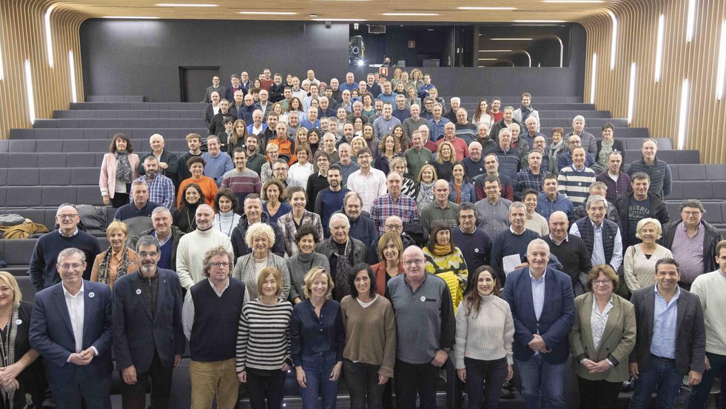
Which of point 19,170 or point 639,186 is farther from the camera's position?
point 19,170

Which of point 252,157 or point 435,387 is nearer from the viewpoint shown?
point 435,387

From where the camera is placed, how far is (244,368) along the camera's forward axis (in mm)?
3576

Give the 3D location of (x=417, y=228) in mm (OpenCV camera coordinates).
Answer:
(409, 184, 4589)

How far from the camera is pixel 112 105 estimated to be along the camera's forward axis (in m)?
12.0

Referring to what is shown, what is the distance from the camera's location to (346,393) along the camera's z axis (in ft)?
14.1

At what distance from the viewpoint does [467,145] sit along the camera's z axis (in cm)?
703

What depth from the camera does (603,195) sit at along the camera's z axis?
4.80 m

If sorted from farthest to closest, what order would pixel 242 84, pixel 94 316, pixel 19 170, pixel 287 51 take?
pixel 287 51 → pixel 242 84 → pixel 19 170 → pixel 94 316

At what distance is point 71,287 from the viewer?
350cm

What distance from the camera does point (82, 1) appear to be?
10637 millimetres

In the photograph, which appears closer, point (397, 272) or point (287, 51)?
point (397, 272)

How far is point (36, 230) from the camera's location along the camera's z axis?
6.19 metres

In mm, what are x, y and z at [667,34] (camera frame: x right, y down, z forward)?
(4687, -2608, 9322)

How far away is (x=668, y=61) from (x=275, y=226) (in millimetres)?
7518

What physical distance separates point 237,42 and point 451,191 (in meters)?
9.45

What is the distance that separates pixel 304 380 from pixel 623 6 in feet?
32.2

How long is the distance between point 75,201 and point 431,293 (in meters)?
5.24

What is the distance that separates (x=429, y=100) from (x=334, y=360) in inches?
219

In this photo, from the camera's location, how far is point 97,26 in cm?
1301

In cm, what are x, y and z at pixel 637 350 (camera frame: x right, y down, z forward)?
(165, 87, 362)

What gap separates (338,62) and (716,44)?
25.1 ft

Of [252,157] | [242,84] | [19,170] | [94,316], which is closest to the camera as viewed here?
[94,316]
